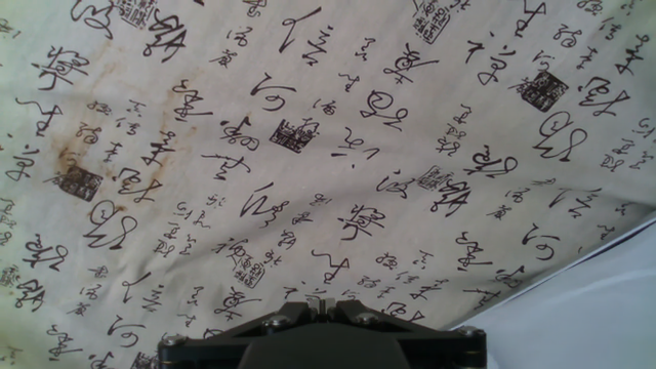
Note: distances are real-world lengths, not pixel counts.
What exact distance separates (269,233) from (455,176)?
18.7 centimetres

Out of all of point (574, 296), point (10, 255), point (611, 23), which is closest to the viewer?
point (611, 23)

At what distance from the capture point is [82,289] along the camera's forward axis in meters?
0.476

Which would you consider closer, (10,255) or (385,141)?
(385,141)

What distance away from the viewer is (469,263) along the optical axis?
46.5 cm

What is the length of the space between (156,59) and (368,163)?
212mm

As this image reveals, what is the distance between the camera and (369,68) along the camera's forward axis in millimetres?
411

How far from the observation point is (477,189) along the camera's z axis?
1.442ft

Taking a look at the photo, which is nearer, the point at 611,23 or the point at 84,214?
the point at 611,23

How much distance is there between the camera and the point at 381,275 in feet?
1.556

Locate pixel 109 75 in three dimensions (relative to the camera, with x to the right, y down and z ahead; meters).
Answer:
(-0.199, -0.094, 0.416)

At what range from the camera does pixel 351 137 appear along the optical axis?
427 mm

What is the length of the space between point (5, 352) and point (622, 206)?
0.643 metres

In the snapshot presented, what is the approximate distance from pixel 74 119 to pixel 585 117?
46.3 centimetres

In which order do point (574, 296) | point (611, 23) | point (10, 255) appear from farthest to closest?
point (10, 255) > point (574, 296) > point (611, 23)

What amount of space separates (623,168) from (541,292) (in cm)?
13.8

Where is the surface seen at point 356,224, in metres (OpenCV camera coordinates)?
(0.024, 0.044, 0.456)

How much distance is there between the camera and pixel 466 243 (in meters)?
0.459

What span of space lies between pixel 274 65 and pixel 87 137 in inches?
7.40

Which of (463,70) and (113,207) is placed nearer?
(463,70)

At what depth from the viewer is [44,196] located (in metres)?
0.448

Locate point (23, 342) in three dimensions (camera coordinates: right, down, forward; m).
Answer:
(-0.322, 0.170, 0.483)

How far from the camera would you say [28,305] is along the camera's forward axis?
18.83 inches
